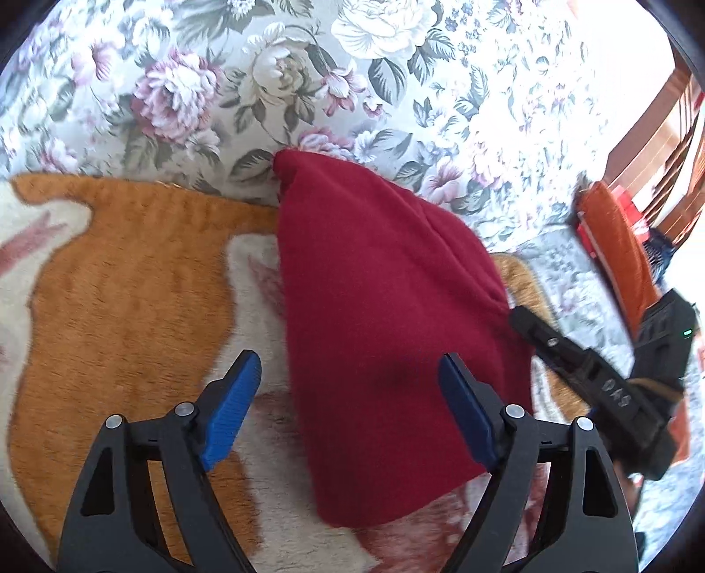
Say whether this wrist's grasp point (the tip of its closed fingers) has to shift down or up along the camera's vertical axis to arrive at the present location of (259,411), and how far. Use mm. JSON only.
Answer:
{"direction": "down", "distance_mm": 33}

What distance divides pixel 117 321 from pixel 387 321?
0.16m

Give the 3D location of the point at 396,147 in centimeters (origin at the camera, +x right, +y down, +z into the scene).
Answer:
(4.9, -14.6, 25.3)

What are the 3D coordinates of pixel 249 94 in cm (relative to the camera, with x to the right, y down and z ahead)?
(-8.4, -16.3, 17.4)

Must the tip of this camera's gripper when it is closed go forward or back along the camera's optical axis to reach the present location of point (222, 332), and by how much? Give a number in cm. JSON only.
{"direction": "forward", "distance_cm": 2.3}

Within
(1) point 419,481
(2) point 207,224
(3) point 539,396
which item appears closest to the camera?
(1) point 419,481

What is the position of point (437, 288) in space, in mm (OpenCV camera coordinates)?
(57, 0, 169)

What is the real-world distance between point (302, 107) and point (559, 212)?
0.50 meters

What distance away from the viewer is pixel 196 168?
0.20 m

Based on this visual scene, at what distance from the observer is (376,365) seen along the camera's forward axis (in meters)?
0.13

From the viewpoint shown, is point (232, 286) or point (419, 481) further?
point (232, 286)

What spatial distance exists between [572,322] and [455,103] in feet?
1.22

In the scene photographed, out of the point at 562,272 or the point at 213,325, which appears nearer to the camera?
the point at 213,325

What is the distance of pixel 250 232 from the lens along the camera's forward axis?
0.719ft

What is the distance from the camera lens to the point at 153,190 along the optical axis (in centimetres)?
18.5

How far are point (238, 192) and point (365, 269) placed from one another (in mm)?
161

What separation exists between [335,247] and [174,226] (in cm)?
13.5

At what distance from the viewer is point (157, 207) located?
181 millimetres

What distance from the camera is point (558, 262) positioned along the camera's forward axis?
383 mm

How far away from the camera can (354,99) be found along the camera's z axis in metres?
0.21

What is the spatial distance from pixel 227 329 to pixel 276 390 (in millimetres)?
48

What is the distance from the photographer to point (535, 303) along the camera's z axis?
35.0 centimetres

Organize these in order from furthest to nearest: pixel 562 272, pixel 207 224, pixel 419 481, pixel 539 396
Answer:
1. pixel 562 272
2. pixel 539 396
3. pixel 207 224
4. pixel 419 481

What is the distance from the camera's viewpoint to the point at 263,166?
22.4 cm

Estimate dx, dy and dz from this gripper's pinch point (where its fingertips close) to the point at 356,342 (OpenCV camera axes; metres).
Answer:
(0.004, -0.008, 0.003)

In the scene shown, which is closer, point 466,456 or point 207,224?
point 466,456

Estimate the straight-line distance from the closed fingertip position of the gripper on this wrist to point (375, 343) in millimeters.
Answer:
16
